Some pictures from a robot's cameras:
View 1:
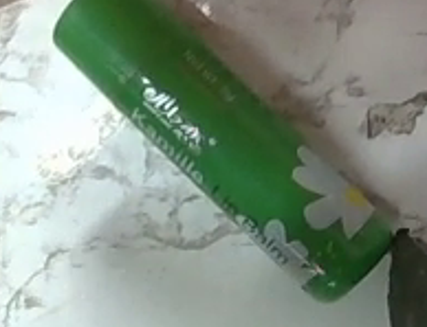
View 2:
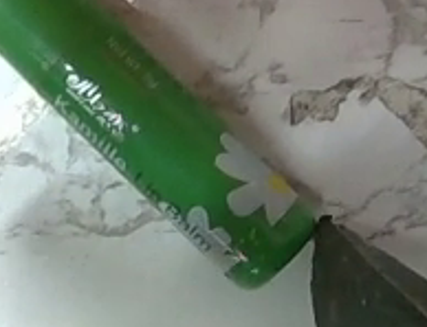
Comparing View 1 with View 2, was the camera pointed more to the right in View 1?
No.
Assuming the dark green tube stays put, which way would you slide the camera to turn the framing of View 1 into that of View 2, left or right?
Right.
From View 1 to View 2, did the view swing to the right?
Yes.
